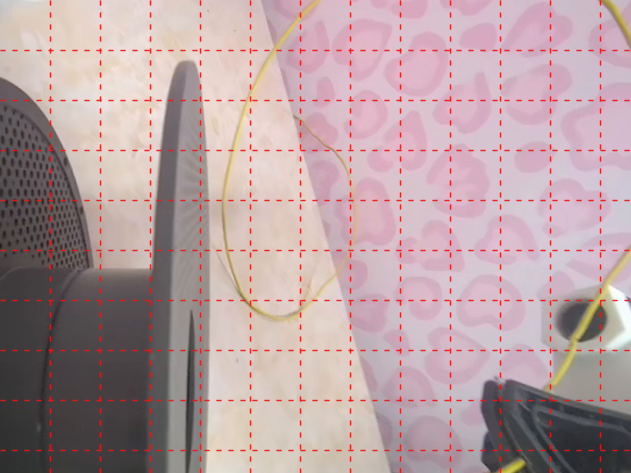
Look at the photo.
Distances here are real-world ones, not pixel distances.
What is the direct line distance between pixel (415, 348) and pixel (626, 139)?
about 12.4 inches
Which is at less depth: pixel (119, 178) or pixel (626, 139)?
pixel (119, 178)
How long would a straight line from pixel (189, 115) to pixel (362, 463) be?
about 23.3 inches
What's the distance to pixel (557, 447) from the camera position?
about 9.9 inches
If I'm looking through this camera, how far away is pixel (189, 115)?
about 3.9 inches
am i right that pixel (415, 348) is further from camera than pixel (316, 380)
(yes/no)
yes
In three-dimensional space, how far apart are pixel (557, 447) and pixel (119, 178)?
about 10.8 inches
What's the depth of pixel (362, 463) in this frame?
about 24.2 inches
